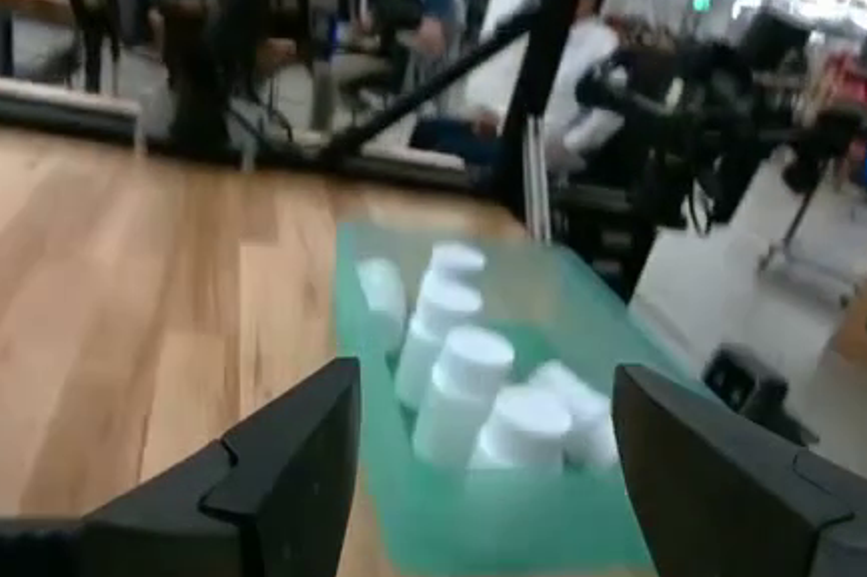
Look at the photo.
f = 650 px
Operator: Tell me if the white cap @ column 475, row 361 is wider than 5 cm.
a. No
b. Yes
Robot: a
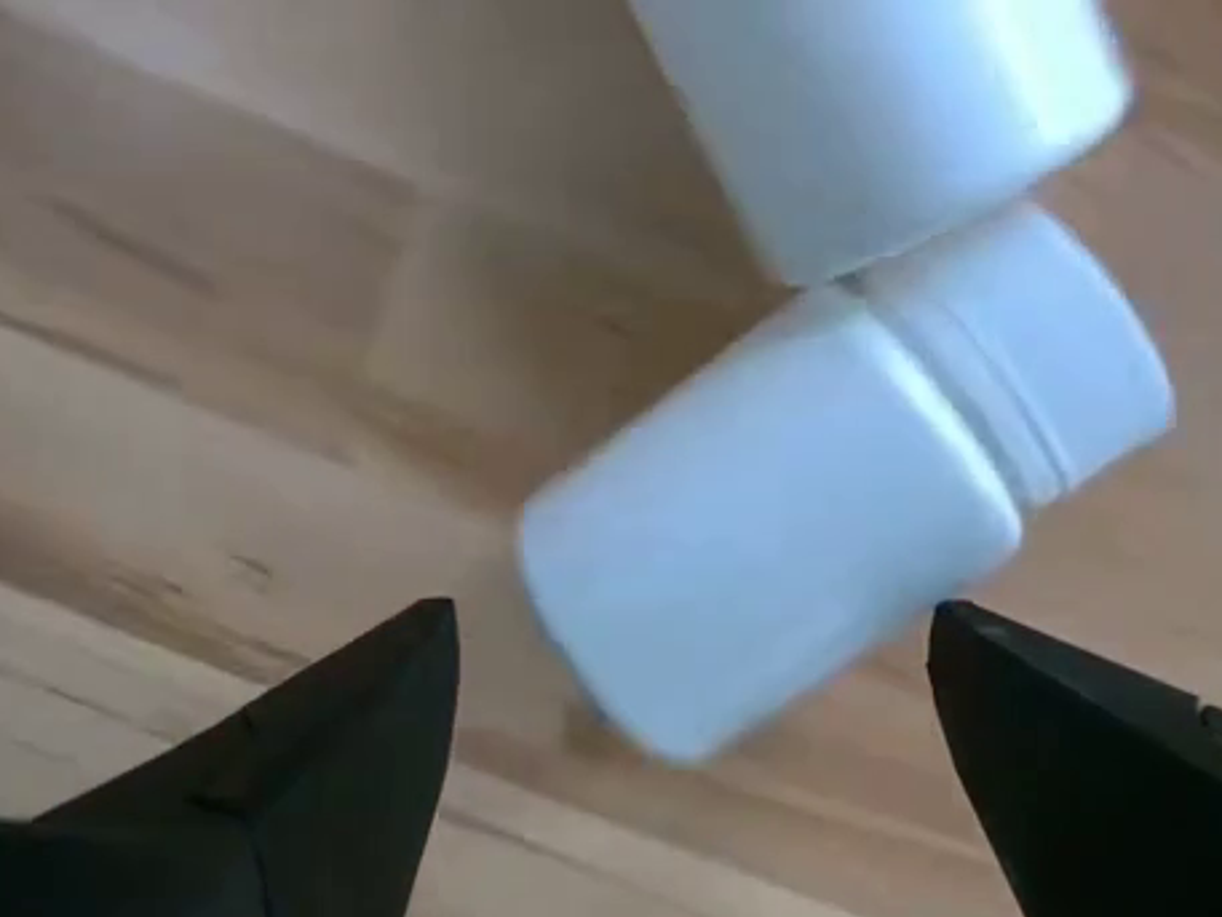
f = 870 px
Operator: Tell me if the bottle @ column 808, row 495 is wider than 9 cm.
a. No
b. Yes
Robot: a
